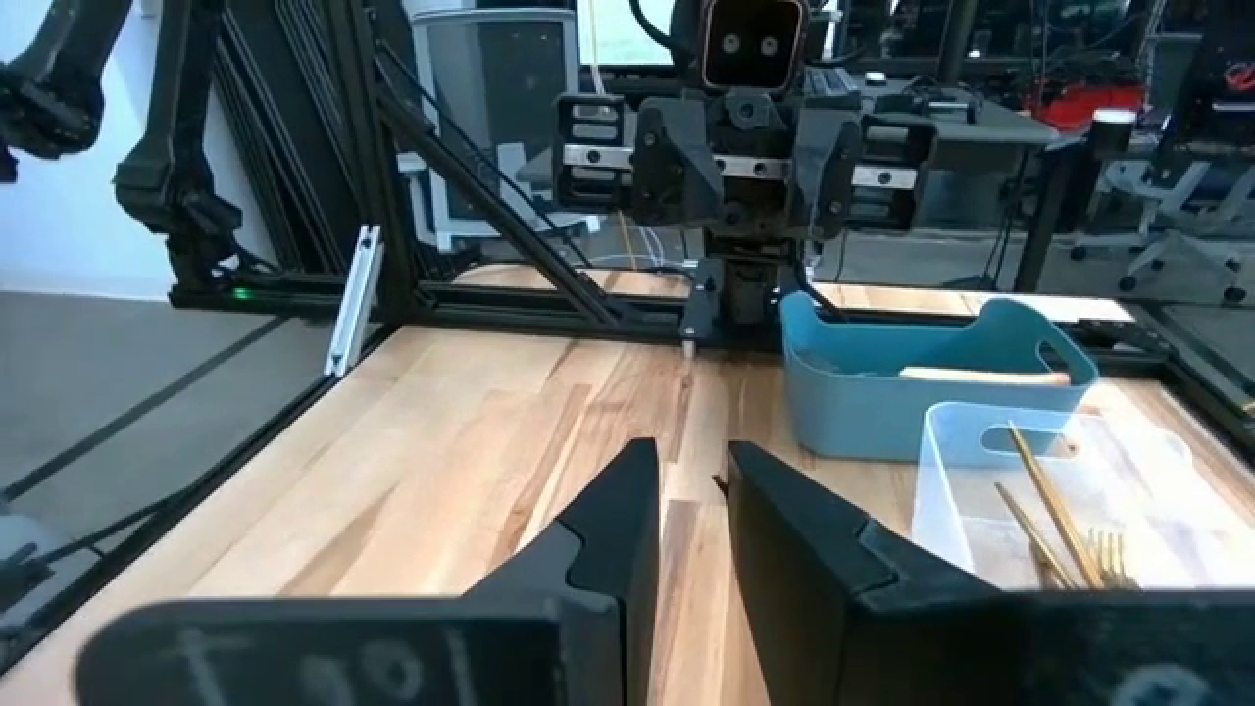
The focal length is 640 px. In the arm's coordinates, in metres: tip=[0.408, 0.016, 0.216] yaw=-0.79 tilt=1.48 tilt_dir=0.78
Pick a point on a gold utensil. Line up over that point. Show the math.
Gold utensil: at (1061, 518)
Spot straight below the gripper: below the picture
Offset right in the picture ≈ 0.231 m
Offset up in the picture ≈ 0.192 m
Picture right, in the arm's axes = (cos(yaw), sin(yaw)) = (cos(-0.79), sin(-0.79)) = (0.704, -0.710)
Picture up, in the arm's axes = (-sin(yaw), cos(yaw)) = (0.710, 0.704)
Move = offset right * picture right + offset up * picture up = 0.231 * (0.704, -0.710) + 0.192 * (0.710, 0.704) = (0.299, -0.029) m
New position = tip + move = (0.408, 0.016) + (0.299, -0.029) = (0.707, -0.013) m
Distance to move = sqrt(0.299^2 + (-0.029)^2) = 0.300 m
Lined up before the move (within 0.02 m)? 0.300 >= 0.02, so no
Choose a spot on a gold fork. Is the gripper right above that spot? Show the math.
Gold fork: at (1104, 540)
Spot straight below the gripper: below the picture
Offset right in the picture ≈ 0.277 m
Offset up in the picture ≈ 0.208 m
Picture right, in the arm's axes = (cos(yaw), sin(yaw)) = (cos(-0.79), sin(-0.79)) = (0.704, -0.710)
Picture up, in the arm's axes = (-sin(yaw), cos(yaw)) = (0.710, 0.704)
Move = offset right * picture right + offset up * picture up = 0.277 * (0.704, -0.710) + 0.208 * (0.710, 0.704) = (0.343, -0.050) m
New position = tip + move = (0.408, 0.016) + (0.343, -0.050) = (0.751, -0.034) m
Distance to move = sqrt(0.343^2 + (-0.050)^2) = 0.347 m
Lined up (within 0.02 m)? 0.347 >= 0.02, so no
